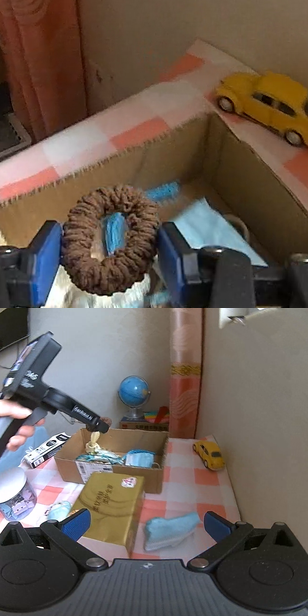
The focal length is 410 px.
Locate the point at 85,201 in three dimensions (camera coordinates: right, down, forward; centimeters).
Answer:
(-2.6, 1.8, 15.4)

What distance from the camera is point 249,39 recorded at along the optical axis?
1.418 feet

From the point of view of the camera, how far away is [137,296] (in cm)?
21.8

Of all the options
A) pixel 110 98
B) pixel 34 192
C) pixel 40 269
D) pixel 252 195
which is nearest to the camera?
pixel 40 269

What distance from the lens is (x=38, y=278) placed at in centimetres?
10.2

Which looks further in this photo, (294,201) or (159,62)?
(159,62)

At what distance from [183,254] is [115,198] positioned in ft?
0.158

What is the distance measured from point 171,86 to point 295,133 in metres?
0.140

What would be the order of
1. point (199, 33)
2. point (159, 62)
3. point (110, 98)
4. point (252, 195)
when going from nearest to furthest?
point (252, 195), point (199, 33), point (159, 62), point (110, 98)

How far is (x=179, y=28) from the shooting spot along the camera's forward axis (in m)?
0.530

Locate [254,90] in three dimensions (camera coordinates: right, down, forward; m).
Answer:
(0.094, -0.058, 0.368)

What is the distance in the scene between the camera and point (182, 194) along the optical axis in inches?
12.38

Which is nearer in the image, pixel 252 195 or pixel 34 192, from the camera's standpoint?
pixel 34 192

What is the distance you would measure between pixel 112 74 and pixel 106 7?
14.2 cm

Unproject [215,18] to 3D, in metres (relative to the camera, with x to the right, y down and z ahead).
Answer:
(0.075, -0.160, 0.462)

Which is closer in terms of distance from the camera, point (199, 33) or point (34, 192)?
point (34, 192)

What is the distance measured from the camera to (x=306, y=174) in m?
0.342

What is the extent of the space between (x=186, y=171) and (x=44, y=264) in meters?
0.207

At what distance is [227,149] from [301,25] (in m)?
0.168

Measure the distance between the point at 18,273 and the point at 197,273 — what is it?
48 millimetres

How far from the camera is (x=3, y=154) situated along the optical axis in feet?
3.050

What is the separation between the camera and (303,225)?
241 mm

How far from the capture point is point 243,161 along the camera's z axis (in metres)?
0.276
